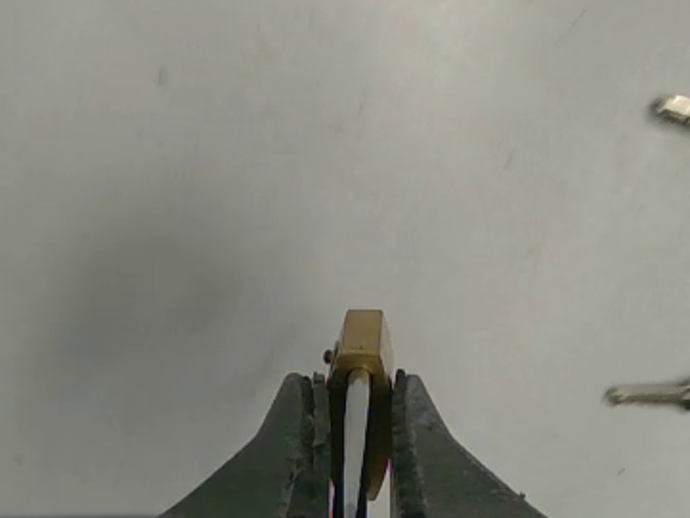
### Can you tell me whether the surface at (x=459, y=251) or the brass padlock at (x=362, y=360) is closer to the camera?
The brass padlock at (x=362, y=360), it seems.

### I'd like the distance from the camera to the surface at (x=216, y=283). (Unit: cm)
The surface at (x=216, y=283) sits about 20.0 centimeters away.

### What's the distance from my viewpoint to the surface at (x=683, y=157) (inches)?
The depth is 7.8 inches.

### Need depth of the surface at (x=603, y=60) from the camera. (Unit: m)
It's roughly 0.192 meters from the lens.

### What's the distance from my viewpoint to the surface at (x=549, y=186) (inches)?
That's 7.8 inches.

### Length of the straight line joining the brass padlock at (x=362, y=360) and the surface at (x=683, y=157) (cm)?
I'd say 11.7 centimeters.

